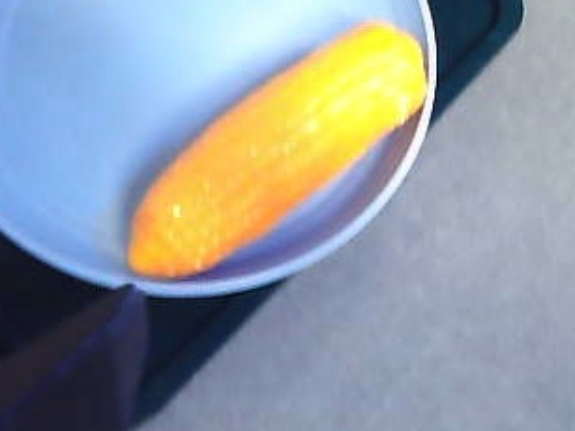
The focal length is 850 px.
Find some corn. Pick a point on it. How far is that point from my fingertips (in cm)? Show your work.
Where the fingertips would meet: at (397, 303), depth ≈ 12.3 cm
Corn: at (285, 143), depth ≈ 32.0 cm
Ahead = object depth - fingertip depth = 32.0 - 12.3 = 19.7 cm
Right of the fingertips ≈ -4.1 cm
Down from the fingertips ≈ -1.3 cm
Total distance = √(ahead² + right² + down²) = √(19.7² + (-4.1)² + (-1.3)²) = 20.2 cm
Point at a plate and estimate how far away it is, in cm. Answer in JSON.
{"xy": [98, 6], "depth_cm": 36.9}
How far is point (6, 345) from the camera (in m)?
0.314
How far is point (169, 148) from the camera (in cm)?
35.4
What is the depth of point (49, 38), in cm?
35.8
